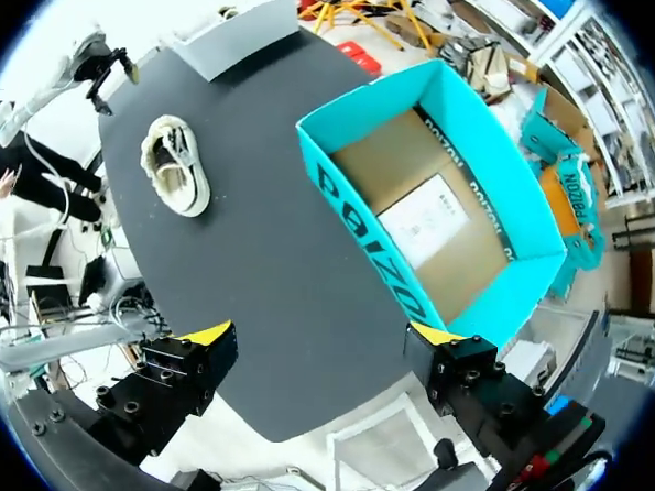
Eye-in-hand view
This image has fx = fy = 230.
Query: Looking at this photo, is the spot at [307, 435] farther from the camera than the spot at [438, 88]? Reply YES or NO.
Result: YES
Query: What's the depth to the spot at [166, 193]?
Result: It's about 34.3 centimeters away.
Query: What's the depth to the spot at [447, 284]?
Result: Roughly 39.0 centimeters from the viewpoint.
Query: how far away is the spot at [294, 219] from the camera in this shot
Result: I'd estimate 39.4 centimeters.
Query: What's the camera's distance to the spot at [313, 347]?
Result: It's 38.0 centimeters away.
